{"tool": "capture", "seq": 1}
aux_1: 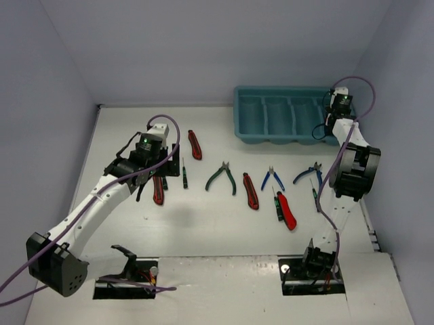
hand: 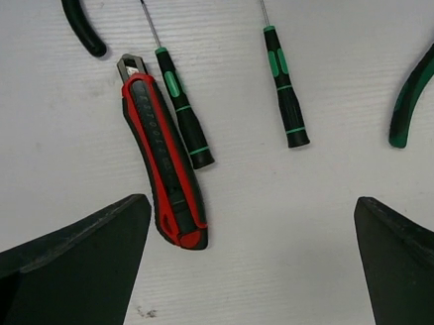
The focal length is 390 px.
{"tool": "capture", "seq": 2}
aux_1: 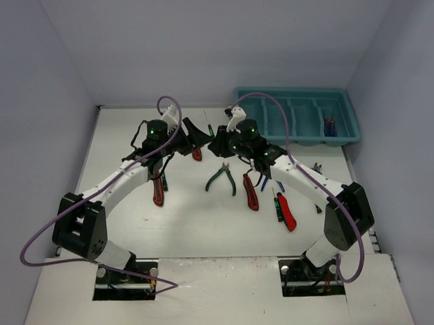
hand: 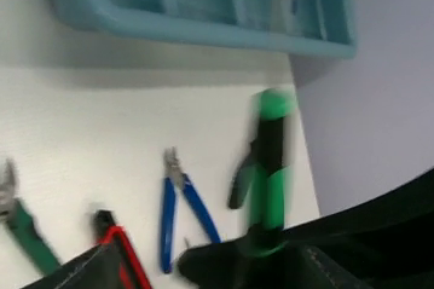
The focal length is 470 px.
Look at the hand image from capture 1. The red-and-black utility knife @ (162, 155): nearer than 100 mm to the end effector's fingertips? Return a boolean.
False
